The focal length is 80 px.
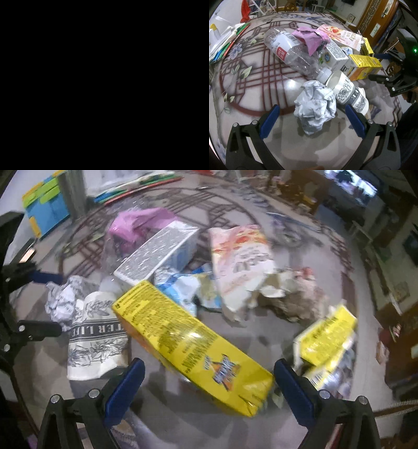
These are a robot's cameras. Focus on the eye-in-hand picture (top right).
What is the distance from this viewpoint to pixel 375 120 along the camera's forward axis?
0.15 meters

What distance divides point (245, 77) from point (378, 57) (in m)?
0.37

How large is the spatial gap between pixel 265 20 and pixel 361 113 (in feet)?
1.82

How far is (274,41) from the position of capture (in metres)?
0.13

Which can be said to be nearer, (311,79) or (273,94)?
(273,94)

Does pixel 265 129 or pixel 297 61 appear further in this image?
pixel 297 61

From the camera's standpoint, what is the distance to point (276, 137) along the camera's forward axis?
0.345 feet

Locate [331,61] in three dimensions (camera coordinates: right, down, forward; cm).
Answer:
(3.4, -4.4, 14.6)

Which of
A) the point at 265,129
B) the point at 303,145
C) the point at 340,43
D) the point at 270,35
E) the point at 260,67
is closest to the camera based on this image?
the point at 265,129

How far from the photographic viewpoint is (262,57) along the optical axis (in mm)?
170

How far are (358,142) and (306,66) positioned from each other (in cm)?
19.2

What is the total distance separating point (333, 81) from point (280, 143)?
0.463 feet

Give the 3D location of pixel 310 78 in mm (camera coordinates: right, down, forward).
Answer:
(-7, -14, 164)

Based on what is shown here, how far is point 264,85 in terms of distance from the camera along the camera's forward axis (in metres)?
0.14

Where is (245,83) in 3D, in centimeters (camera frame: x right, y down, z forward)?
(-15.1, -0.1, 13.2)

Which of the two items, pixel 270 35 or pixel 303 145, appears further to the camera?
pixel 270 35

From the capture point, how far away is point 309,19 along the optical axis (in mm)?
341

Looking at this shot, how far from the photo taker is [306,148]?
10.7cm

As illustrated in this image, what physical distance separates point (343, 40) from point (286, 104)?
0.22 meters

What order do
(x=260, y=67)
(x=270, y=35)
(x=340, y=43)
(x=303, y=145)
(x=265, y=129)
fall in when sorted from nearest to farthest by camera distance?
1. (x=265, y=129)
2. (x=303, y=145)
3. (x=270, y=35)
4. (x=260, y=67)
5. (x=340, y=43)

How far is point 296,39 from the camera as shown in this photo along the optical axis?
0.451ft

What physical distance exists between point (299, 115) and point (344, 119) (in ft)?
0.32

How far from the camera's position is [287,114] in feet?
0.42
